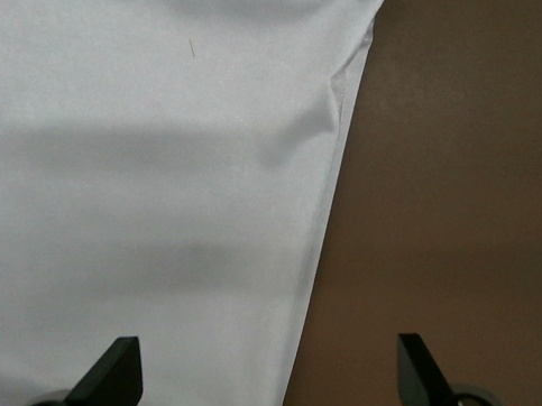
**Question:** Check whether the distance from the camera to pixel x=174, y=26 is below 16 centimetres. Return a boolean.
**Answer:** False

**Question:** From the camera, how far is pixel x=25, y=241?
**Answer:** 30.7 centimetres

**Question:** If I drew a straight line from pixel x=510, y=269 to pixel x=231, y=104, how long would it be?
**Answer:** 23.0 centimetres

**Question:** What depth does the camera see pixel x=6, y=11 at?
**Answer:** 28.0 centimetres

